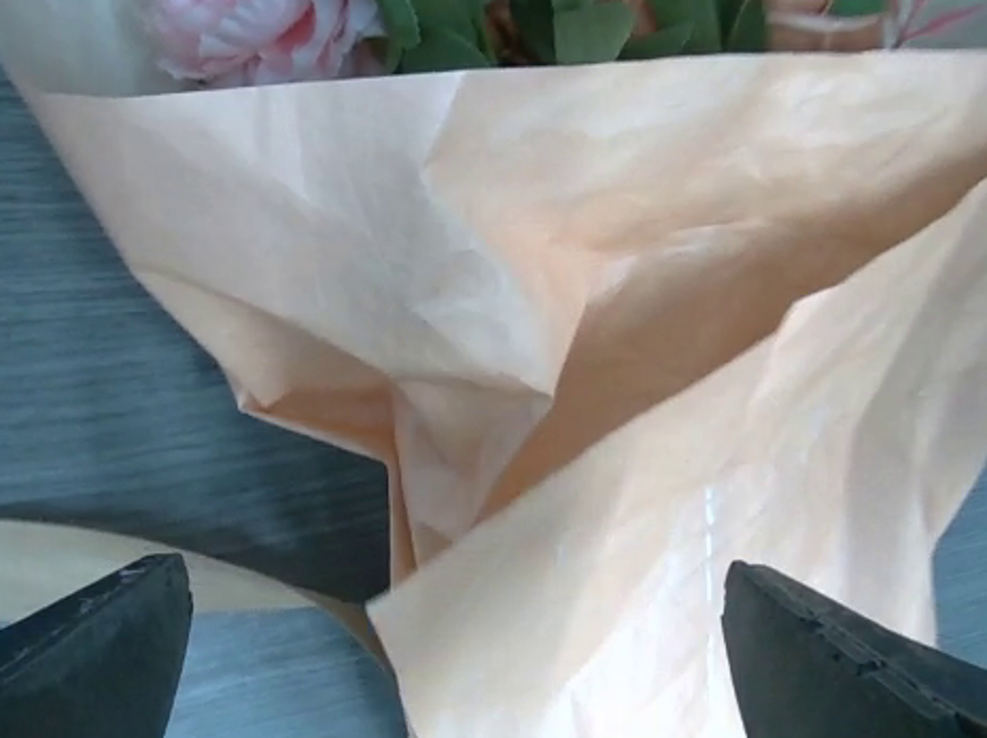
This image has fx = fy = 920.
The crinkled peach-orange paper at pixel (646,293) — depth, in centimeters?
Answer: about 18.8 centimetres
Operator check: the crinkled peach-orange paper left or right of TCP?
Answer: right
